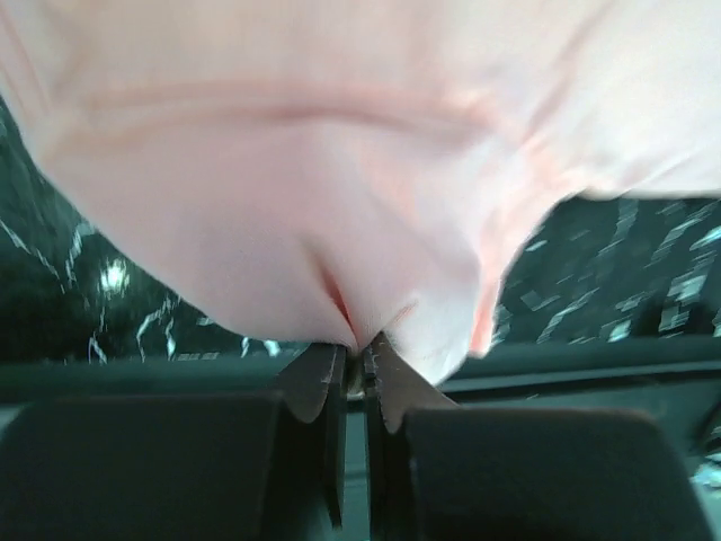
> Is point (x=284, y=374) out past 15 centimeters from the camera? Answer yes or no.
no
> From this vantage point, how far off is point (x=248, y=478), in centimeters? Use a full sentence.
Point (x=248, y=478) appears at a camera distance of 3.6 centimeters.
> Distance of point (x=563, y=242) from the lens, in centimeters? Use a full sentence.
From where the picture was taken, point (x=563, y=242) is about 24.1 centimeters away.
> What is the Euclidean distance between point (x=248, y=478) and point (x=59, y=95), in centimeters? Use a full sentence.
The direct distance between point (x=248, y=478) and point (x=59, y=95) works out to 16.7 centimeters.
